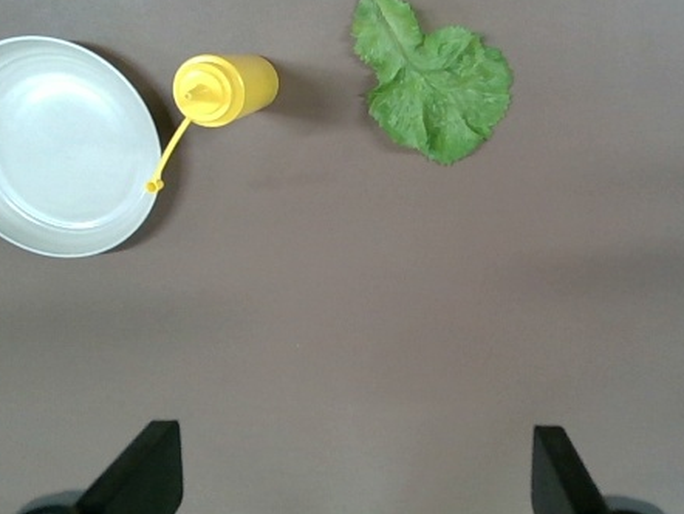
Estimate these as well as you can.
Q1. Planning a pinch grasp: is the lettuce narrower than the 7.6 cm finger gap? (yes/no)
A1. no

Q2. Tell me the actual length of the lettuce.
A2. 14.7 cm

